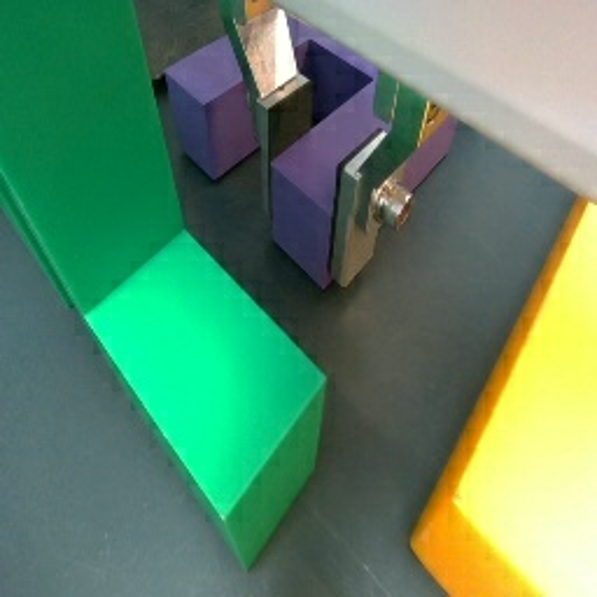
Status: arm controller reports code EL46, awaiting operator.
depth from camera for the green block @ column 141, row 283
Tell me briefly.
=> It's roughly 9.0 cm from the lens.
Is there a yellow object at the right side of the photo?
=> Yes, a yellow object is at the right side.
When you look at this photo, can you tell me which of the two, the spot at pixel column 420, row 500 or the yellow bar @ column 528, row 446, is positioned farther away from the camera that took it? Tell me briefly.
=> It's the spot at pixel column 420, row 500.
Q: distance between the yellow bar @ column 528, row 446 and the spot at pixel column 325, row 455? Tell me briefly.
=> Close to 5.7 cm.
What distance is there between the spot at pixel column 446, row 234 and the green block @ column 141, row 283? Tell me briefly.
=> roughly 13.1 cm
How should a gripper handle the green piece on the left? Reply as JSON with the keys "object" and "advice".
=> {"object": "green piece", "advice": "Close the jaws on two opposite flat sides and lift it clear of the nearby objects."}
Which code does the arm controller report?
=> The arm controller reports code EL46.
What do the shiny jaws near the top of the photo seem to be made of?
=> The shiny jaws seem to be made of metal.
